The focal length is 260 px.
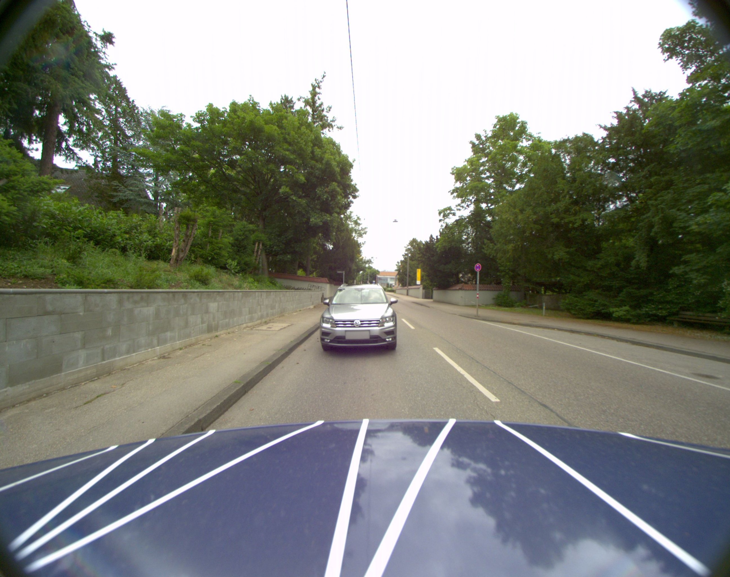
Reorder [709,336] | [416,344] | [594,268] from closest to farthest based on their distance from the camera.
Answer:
[416,344], [709,336], [594,268]

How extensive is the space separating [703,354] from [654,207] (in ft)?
16.7

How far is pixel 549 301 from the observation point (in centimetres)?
2077

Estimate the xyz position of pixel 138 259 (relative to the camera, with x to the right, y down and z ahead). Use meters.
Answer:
(-6.98, -0.97, 7.86)

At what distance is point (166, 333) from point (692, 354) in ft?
41.6

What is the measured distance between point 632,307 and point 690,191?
17.0 ft

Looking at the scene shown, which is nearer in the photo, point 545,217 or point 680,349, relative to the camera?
point 680,349

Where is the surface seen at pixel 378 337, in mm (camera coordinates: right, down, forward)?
(246, 970, 5466)

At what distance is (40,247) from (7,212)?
0.76 metres

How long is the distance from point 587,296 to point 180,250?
1860 centimetres

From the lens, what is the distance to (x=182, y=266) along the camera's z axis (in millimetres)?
9355

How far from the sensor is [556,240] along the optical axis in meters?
14.3

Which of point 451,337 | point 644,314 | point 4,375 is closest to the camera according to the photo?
point 4,375

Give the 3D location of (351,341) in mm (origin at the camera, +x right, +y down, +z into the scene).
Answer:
(-311, 1071, 5471)

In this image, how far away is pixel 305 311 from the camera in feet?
51.8

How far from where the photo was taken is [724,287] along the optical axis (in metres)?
8.15

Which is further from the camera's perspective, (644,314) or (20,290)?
(644,314)

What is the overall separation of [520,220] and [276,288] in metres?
14.6

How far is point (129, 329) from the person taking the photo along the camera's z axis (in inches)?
166

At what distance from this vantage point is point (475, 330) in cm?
1007

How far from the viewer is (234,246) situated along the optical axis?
12967 millimetres

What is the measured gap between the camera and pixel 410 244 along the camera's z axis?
63185 mm

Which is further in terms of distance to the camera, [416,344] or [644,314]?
[644,314]
